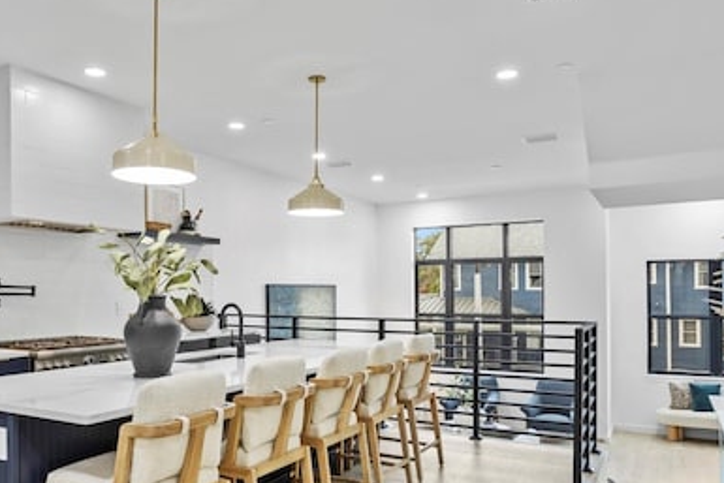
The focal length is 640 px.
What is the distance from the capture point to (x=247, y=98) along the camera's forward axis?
4.77m

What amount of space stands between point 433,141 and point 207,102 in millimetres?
2323

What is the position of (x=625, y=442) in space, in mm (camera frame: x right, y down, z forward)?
(3070, 2386, 7688)

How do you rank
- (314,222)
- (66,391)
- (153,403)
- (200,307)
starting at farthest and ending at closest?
(314,222) → (200,307) → (66,391) → (153,403)

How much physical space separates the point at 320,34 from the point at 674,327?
6.86m

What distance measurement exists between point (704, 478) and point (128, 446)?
5.24 m

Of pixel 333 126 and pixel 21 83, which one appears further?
pixel 333 126

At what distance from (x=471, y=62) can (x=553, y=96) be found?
102cm

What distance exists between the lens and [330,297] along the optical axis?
332 inches

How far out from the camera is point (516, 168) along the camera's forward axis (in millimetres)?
7563

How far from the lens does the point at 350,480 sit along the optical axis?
396 cm

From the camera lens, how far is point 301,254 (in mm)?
7960

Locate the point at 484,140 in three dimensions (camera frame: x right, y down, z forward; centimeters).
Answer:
(112, -93, 623)

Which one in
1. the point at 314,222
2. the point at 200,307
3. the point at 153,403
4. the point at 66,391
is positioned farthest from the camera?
the point at 314,222

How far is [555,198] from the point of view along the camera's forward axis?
9.09 metres

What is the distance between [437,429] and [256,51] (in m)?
2.81

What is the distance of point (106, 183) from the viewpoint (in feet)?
15.3

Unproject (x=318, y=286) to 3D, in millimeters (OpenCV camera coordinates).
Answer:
(-575, 593, 8192)

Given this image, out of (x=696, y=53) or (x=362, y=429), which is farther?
(x=696, y=53)

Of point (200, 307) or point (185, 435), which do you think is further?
point (200, 307)

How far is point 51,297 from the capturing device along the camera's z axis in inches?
186

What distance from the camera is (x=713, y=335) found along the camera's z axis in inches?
335

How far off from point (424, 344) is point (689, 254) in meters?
5.63
